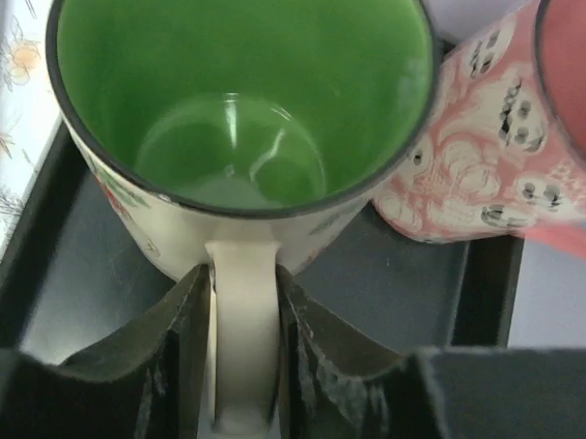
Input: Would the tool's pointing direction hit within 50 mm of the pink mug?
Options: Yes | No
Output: No
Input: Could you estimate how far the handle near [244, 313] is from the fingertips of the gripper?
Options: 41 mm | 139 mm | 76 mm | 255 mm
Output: 41 mm
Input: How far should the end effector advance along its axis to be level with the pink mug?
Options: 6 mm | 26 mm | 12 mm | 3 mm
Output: 26 mm
